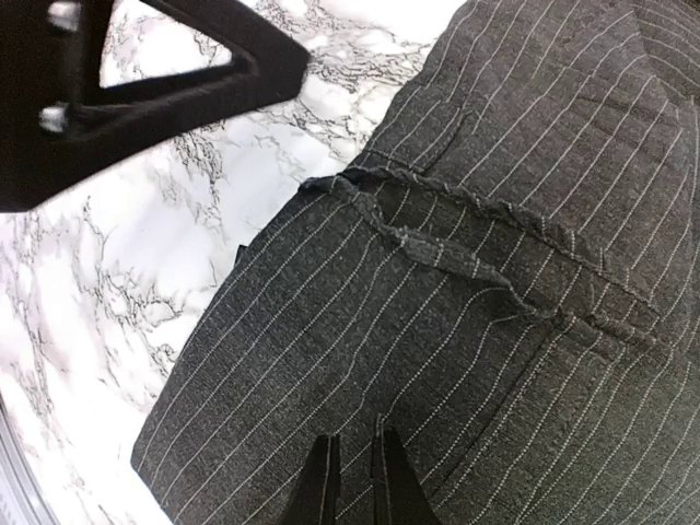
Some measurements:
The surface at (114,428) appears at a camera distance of 190 mm.
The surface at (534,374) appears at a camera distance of 106 mm.
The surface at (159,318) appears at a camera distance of 196 mm.
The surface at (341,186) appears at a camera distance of 148 mm.
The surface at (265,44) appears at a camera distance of 92 mm.
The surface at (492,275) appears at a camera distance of 118 mm.
